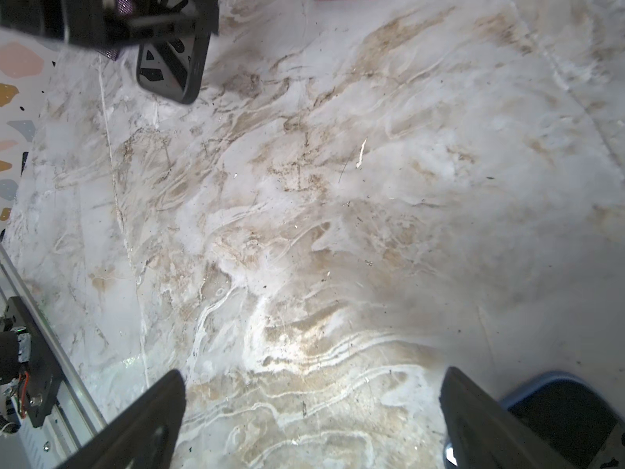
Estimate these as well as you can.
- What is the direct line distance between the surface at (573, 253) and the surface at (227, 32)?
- The distance is about 12.1 inches.
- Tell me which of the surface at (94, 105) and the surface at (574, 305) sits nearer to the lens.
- The surface at (574, 305) is closer to the camera.
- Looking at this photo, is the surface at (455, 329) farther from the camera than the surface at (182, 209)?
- no
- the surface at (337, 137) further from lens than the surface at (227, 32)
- no
